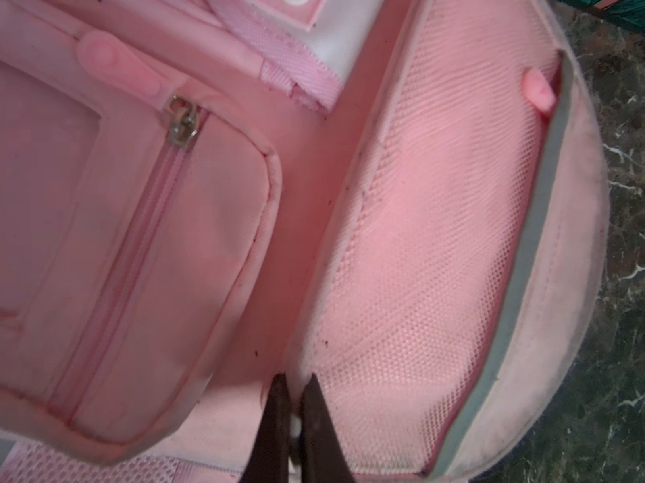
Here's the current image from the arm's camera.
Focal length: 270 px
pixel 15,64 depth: 7.6 centimetres.
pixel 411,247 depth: 10.2 centimetres.
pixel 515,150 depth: 12.5 centimetres.
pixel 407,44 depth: 8.9 centimetres.
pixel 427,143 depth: 9.8 centimetres.
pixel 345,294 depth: 9.2 centimetres.
